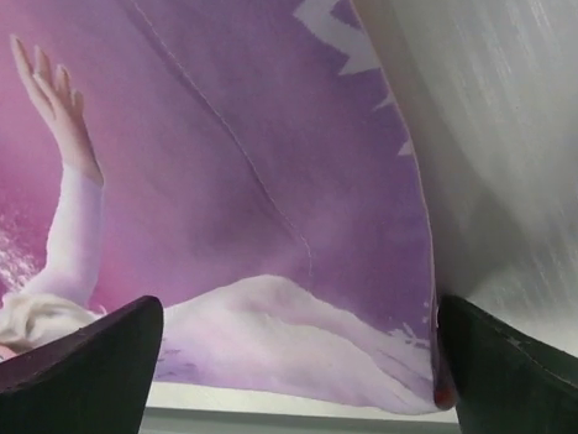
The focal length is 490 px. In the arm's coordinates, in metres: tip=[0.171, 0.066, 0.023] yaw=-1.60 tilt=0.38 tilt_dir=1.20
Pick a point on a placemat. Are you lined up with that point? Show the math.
Placemat: at (187, 146)
Going straight down, the gripper lands at: (311, 278)
Offset right in the image: about -0.036 m
Offset up in the image: about 0.042 m
Image right, in the arm's axes = (cos(yaw), sin(yaw)) = (cos(-1.60), sin(-1.60)) = (-0.029, -1.000)
Image up, in the arm's axes = (-sin(yaw), cos(yaw)) = (1.000, -0.029)
Move = offset right * image right + offset up * image up = -0.036 * (-0.029, -1.000) + 0.042 * (1.000, -0.029) = (0.043, 0.035) m
Target = tip + move = (0.171, 0.066) + (0.043, 0.035) = (0.214, 0.101) m
Distance to move = sqrt(0.043^2 + 0.035^2) = 0.055 m
Lined up (within 0.02 m)? 0.055 >= 0.02, so no
